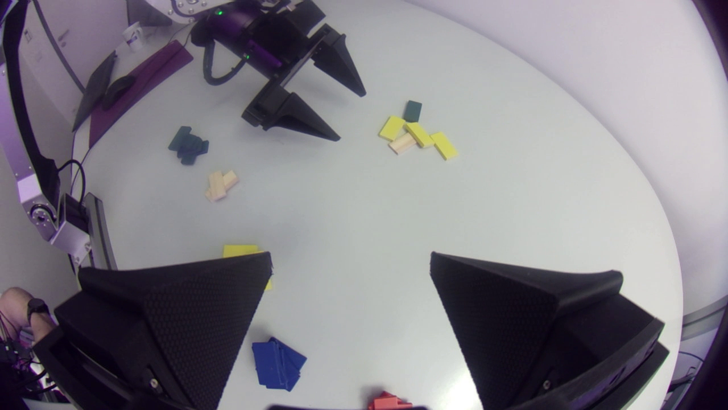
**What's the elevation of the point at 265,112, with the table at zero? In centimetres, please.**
10.0 centimetres.

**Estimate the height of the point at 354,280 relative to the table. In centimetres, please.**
0.0 centimetres.

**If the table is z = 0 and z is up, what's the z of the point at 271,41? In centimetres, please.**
14.6 centimetres.

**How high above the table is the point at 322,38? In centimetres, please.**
11.7 centimetres.

